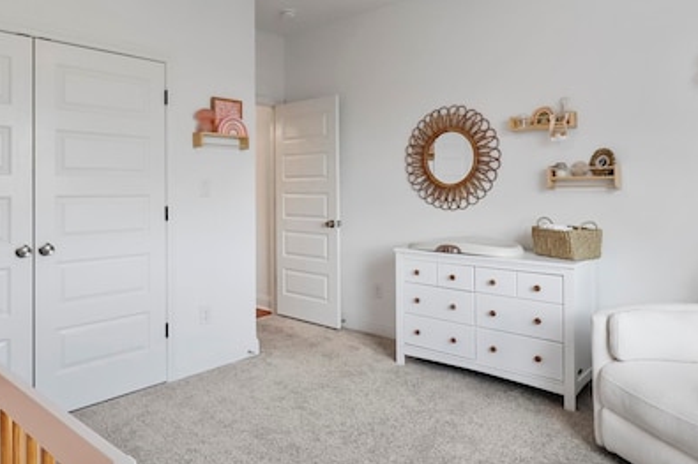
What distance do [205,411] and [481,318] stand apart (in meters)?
1.62

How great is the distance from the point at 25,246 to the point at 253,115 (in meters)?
1.63

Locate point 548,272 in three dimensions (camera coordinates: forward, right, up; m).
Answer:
(2.81, 1.06, -0.21)

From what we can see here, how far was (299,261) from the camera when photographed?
14.7 ft

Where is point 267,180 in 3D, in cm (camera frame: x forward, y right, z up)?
(488, -79, 51)

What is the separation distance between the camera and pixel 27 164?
2.47 metres

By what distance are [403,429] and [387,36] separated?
9.07ft

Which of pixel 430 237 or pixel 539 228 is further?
pixel 430 237

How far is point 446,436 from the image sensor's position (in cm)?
251

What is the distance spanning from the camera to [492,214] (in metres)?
3.42

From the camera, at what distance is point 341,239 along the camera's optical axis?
4244mm

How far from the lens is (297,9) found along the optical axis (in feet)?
12.6

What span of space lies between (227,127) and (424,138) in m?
1.42

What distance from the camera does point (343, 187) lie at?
4.21 metres

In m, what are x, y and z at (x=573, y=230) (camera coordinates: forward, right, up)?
(2.81, 1.21, 0.02)

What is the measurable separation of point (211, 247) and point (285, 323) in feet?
4.42

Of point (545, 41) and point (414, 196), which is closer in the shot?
point (545, 41)

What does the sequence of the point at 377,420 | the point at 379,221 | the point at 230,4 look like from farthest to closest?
the point at 379,221
the point at 230,4
the point at 377,420

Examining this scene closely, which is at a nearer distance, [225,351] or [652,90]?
[652,90]

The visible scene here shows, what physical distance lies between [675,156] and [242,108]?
8.48 ft

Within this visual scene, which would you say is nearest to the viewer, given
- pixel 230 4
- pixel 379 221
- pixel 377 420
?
pixel 377 420

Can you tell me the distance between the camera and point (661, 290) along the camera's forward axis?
286 centimetres

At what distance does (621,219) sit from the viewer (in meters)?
2.95
